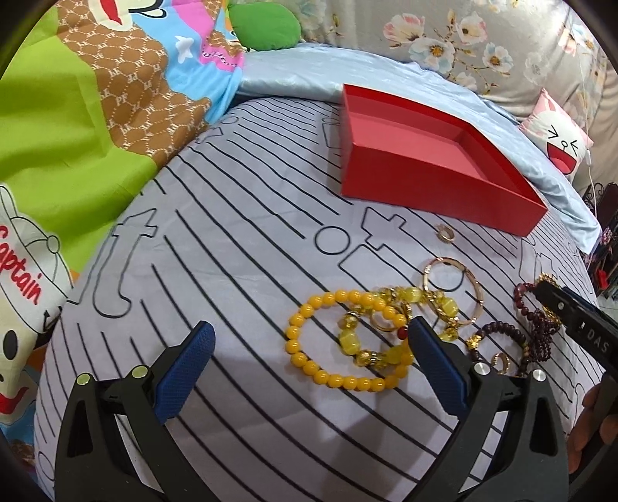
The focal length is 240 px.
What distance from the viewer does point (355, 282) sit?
14.6 centimetres

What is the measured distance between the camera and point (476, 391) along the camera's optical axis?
54 mm

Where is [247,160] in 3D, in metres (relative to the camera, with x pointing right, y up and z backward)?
(-0.060, 0.088, -0.214)

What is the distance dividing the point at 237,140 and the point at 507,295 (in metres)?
0.31

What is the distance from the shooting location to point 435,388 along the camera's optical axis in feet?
0.25

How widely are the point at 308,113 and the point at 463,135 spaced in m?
0.28

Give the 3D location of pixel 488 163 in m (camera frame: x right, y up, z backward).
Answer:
(0.274, 0.134, -0.268)

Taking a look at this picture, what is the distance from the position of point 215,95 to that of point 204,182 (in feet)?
0.70

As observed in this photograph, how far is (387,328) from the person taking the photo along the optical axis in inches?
5.03

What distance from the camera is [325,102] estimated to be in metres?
0.35

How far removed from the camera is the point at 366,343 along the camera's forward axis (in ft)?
0.40

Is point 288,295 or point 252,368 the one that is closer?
point 252,368

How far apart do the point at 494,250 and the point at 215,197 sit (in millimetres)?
260

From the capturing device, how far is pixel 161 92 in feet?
0.77

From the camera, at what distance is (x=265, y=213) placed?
0.17 m

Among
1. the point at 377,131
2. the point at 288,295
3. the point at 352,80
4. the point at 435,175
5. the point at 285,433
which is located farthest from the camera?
the point at 352,80

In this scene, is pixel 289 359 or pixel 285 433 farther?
pixel 289 359

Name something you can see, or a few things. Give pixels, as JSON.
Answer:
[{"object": "thin gold bangle", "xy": [456, 290]}, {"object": "yellow bead bracelet", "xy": [340, 340]}]
